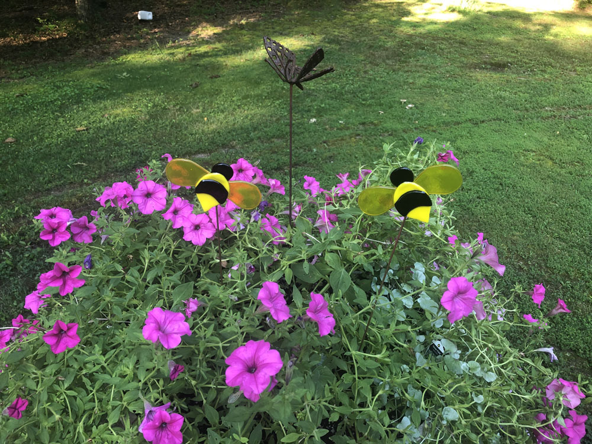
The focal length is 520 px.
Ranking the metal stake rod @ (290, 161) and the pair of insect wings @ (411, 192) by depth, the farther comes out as the metal stake rod.
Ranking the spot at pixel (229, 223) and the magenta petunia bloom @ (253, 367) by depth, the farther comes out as the spot at pixel (229, 223).
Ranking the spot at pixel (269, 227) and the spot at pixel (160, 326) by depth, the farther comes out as the spot at pixel (269, 227).
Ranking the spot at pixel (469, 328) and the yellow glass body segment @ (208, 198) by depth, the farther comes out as the spot at pixel (469, 328).
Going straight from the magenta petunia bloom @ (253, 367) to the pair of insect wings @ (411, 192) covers 13.2 inches.
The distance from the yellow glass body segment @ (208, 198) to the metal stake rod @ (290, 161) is 10.7 inches.
